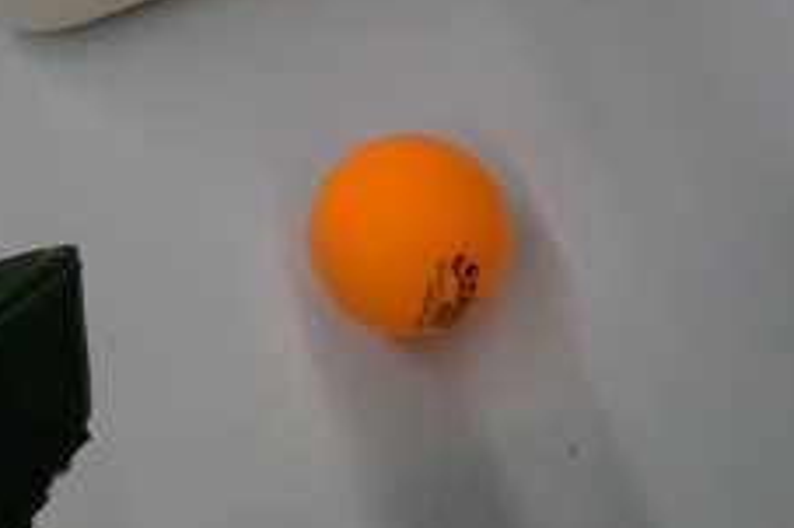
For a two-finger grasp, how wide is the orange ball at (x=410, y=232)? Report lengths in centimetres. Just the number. 3.8
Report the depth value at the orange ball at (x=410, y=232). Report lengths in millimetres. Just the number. 138
